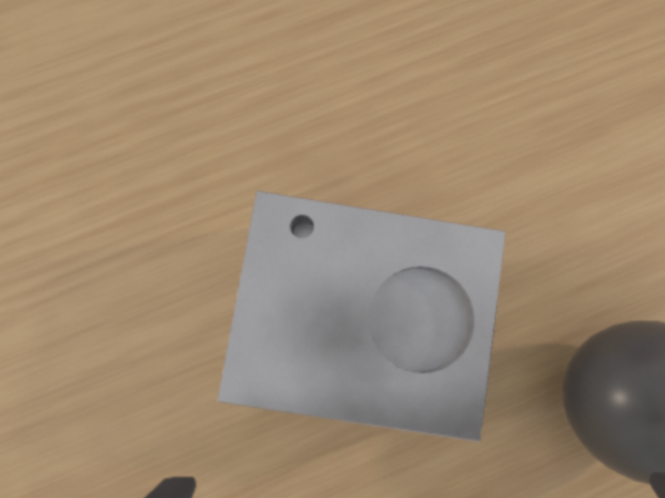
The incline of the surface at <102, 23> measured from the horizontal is 0°.
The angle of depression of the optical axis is 81°.
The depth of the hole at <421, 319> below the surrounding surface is 7 mm.
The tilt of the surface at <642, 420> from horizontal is 37°.
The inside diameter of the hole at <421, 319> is 36 mm.
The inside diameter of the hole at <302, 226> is 8 mm.
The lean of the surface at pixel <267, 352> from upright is 90°.
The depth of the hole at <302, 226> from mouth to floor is 12 mm.
